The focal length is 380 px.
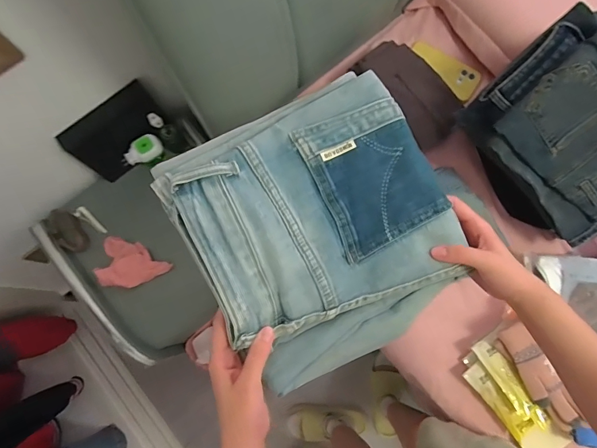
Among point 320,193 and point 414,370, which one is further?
point 414,370

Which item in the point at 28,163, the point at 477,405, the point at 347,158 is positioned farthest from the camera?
the point at 28,163

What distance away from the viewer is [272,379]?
0.36 m

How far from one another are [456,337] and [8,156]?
3.538ft

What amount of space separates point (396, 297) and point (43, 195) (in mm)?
995

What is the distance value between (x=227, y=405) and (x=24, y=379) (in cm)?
118.5

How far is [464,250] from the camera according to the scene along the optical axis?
1.161 ft

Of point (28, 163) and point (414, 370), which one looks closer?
point (414, 370)

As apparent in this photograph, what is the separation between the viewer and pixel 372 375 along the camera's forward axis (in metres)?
1.23

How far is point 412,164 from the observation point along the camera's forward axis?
1.215ft

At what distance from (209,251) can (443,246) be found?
0.22 meters

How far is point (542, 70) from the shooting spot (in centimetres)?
59.4

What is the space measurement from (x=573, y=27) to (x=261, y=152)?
1.836ft

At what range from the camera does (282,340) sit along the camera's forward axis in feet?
1.21

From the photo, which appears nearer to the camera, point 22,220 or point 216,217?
point 216,217

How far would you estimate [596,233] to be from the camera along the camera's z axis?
65.1 cm

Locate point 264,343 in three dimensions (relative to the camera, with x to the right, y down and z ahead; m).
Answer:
(-0.029, 0.108, 0.341)

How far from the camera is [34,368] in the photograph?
121.0cm

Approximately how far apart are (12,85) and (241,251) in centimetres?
88.7

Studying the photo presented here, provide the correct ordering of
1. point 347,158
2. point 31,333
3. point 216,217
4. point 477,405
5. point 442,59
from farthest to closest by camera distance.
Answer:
point 31,333 → point 442,59 → point 477,405 → point 347,158 → point 216,217

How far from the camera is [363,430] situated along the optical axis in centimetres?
116.2

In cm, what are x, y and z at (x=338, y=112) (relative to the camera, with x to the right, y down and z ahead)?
(4.0, -10.9, 37.9)

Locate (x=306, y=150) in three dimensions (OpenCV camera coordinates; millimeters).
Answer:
(9, -70, 370)
